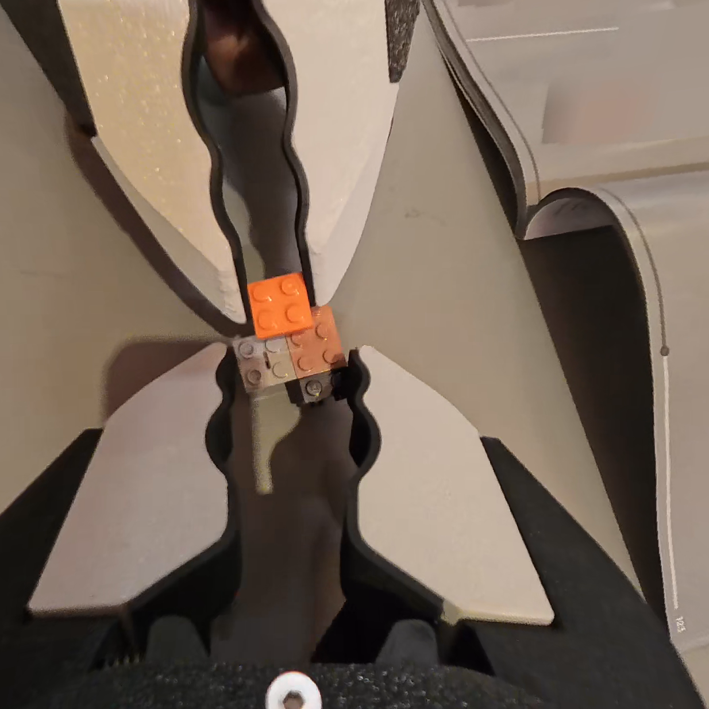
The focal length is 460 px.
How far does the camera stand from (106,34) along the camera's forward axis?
0.310 ft

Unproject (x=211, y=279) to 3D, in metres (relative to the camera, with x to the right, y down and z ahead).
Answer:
(-0.038, -0.019, 0.119)

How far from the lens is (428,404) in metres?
0.106

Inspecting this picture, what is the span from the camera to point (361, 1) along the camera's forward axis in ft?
0.339

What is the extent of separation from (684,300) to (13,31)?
10.50 inches

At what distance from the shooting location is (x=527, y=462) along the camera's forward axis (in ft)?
0.577

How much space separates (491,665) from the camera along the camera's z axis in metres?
0.058

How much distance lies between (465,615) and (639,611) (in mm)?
25

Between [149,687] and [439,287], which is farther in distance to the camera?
[439,287]

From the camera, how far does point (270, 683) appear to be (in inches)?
1.93

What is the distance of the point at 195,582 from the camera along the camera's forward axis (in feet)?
0.210

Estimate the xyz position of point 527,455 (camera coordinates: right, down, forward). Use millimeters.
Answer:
(61, 37, 177)

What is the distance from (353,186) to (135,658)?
4.13 inches

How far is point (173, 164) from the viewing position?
0.105 m

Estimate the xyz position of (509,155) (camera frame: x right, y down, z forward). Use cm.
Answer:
(6.0, -7.9, 20.0)

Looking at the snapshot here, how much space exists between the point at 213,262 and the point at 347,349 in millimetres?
70

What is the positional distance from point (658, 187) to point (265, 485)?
0.170 m

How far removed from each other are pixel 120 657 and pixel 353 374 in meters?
0.080

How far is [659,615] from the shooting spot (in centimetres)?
17.0
